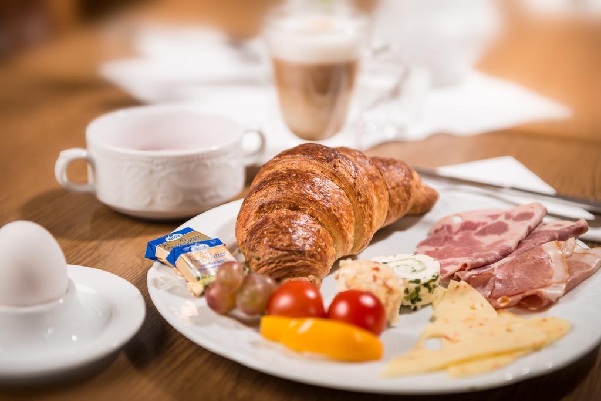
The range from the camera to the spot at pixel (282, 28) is 33.7in.
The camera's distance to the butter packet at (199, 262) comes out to 23.1in.
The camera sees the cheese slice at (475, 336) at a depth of 21.3in.
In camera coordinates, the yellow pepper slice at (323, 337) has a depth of 20.4in.
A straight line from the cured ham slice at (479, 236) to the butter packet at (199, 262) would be 7.9in long.
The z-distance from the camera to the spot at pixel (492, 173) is 32.9in.
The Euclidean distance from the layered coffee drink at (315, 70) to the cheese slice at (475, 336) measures 14.5in.
